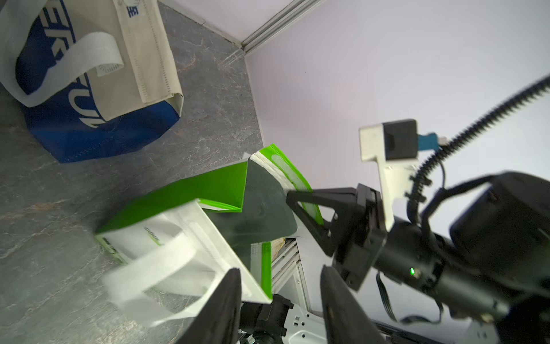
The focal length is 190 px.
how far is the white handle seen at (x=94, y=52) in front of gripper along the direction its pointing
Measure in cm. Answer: 12.9
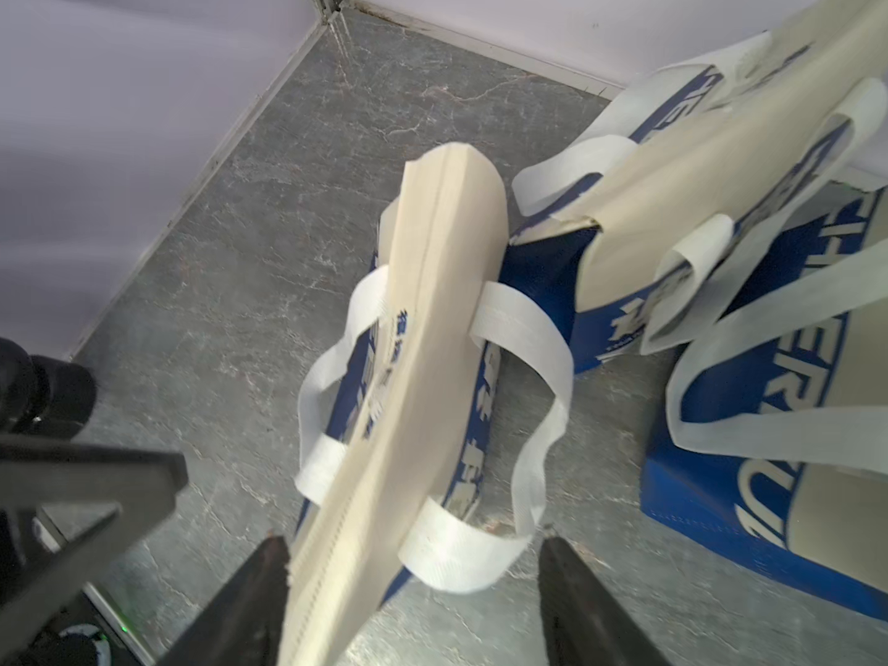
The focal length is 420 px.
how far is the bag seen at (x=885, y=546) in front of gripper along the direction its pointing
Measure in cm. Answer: 4.4
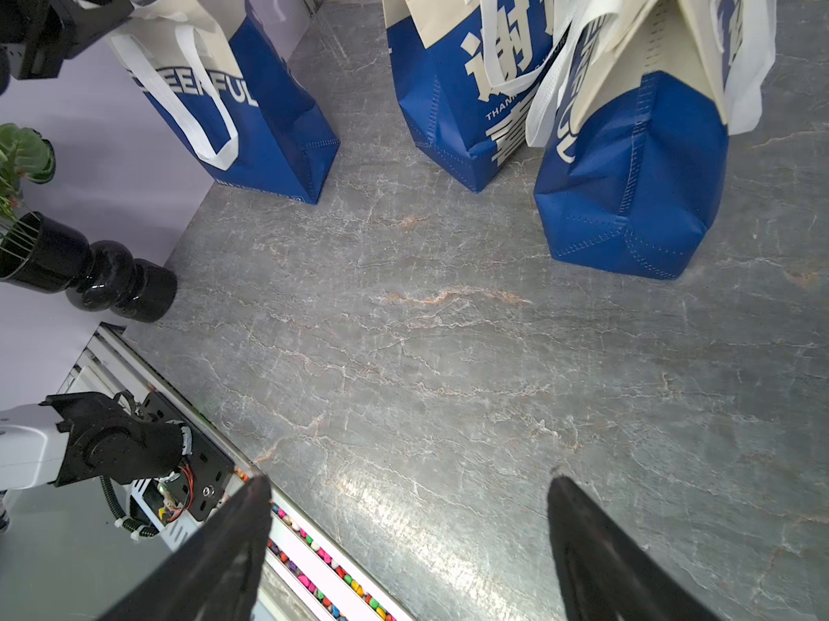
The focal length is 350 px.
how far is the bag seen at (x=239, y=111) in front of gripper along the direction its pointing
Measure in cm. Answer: 38.9
